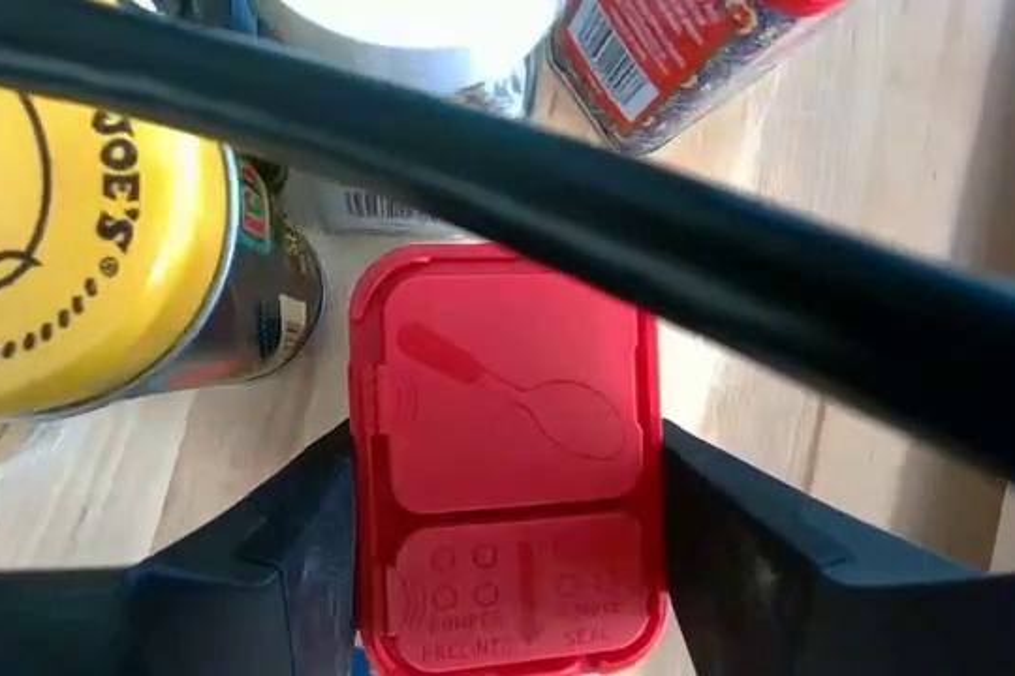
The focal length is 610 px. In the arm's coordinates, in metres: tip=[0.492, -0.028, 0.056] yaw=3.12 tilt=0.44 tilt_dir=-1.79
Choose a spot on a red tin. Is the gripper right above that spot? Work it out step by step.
Red tin: pixel (506, 395)
Where the gripper would land: (510, 444)
Gap right in the image ~ -0.006 m
Gap up in the image ~ 0.010 m
Image right, in the arm's axes = (cos(yaw), sin(yaw)) = (cos(3.12), sin(3.12)) = (-1.000, 0.022)
Image up, in the arm's axes = (-sin(yaw), cos(yaw)) = (-0.022, -1.000)
Move = gap right * image right + gap up * image up = -0.006 * (-1.000, 0.022) + 0.010 * (-0.022, -1.000) = (0.006, -0.010) m
New position = tip + move = (0.492, -0.028) + (0.006, -0.010) = (0.498, -0.038) m
Distance to move = sqrt(0.006**2 + (-0.010)**2) = 0.012 m
Lined up (within 0.02 m)? 0.012 < 0.02, so yes
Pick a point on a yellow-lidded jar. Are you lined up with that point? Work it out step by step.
Yellow-lidded jar: pixel (15, 226)
Where the gripper would land: (510, 444)
Gap right in the image ~ -0.057 m
Gap up in the image ~ 0.026 m
Image right, in the arm's axes = (cos(yaw), sin(yaw)) = (cos(3.12), sin(3.12)) = (-1.000, 0.022)
Image up, in the arm's axes = (-sin(yaw), cos(yaw)) = (-0.022, -1.000)
Move = gap right * image right + gap up * image up = -0.057 * (-1.000, 0.022) + 0.026 * (-0.022, -1.000) = (0.056, -0.027) m
New position = tip + move = (0.492, -0.028) + (0.056, -0.027) = (0.548, -0.055) m
Distance to move = sqrt(0.056**2 + (-0.027)**2) = 0.062 m
Lined up (within 0.02 m)? 0.062 >= 0.02, so no
